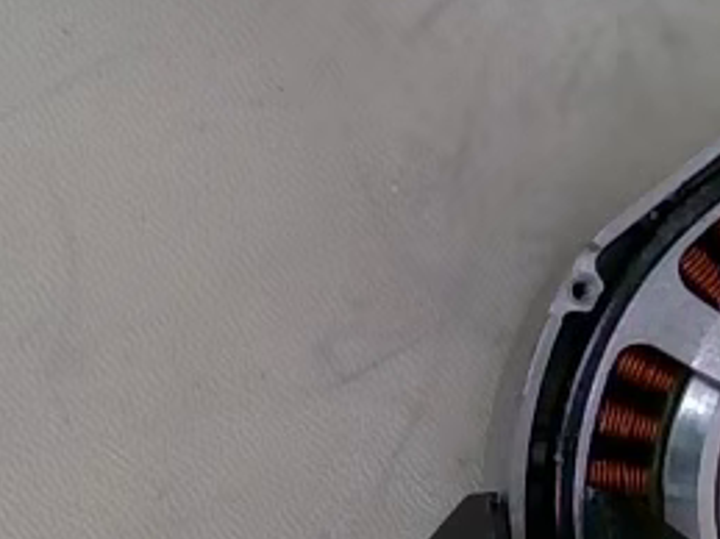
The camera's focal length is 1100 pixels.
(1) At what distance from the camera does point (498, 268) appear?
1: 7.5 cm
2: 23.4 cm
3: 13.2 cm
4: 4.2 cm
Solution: 3
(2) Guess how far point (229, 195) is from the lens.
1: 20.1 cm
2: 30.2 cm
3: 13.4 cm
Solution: 3
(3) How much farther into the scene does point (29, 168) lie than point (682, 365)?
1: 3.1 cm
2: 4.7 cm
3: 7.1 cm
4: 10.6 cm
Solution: 1
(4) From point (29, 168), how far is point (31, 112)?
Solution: 0.7 cm.
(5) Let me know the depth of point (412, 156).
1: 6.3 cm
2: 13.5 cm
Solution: 2
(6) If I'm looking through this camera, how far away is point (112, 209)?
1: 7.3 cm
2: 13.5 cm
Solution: 2
